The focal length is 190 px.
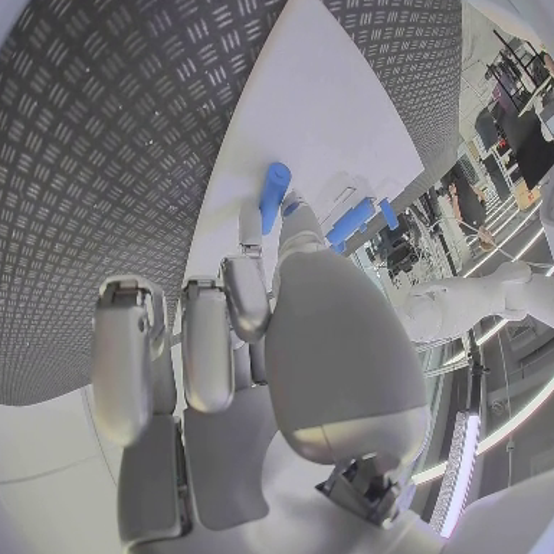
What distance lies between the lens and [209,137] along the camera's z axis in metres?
0.075

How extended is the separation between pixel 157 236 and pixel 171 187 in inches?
1.37

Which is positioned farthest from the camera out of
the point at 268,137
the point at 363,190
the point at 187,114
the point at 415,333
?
the point at 415,333

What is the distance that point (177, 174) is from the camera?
82mm

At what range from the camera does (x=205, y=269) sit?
0.558 feet

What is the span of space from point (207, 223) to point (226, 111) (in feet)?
0.210

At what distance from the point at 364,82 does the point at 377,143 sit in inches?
2.73

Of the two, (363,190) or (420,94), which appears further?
(363,190)

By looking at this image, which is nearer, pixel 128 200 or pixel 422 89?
pixel 128 200

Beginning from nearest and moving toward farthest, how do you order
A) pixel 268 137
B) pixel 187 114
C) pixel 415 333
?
pixel 187 114 < pixel 268 137 < pixel 415 333

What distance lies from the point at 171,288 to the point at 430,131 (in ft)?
1.092

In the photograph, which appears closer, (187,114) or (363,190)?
(187,114)

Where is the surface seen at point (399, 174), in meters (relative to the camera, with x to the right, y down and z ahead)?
(0.173, -0.115, 0.224)

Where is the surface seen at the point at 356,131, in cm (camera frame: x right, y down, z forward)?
(5.5, -8.1, 11.3)

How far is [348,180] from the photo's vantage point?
0.509 feet

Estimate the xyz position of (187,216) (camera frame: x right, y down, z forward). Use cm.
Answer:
(-5.6, -3.0, 11.1)

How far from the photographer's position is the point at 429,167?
0.966 feet

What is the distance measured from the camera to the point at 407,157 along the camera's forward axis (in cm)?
19.4

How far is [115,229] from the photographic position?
0.082 metres

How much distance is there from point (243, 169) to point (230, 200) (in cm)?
2.1

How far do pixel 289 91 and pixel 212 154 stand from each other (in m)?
0.044

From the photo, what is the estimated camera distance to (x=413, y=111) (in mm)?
120

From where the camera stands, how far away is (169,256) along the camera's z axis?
0.132m
